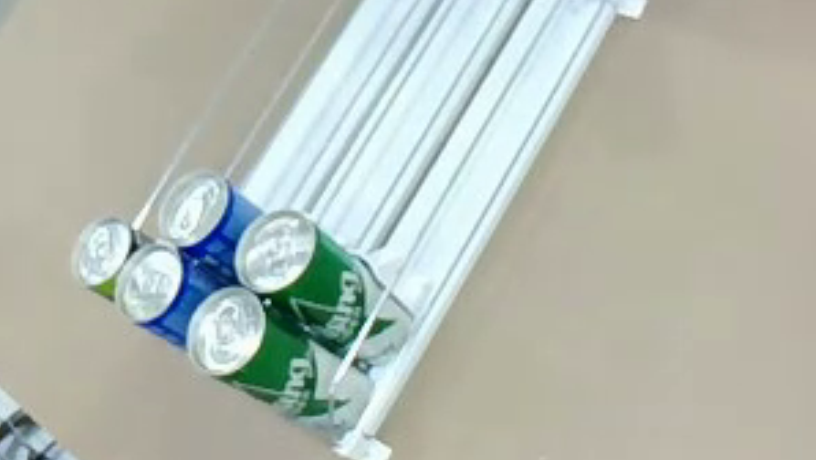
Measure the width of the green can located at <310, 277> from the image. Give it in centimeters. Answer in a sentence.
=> Measured across, the green can located at <310, 277> comes to 4.9 cm.
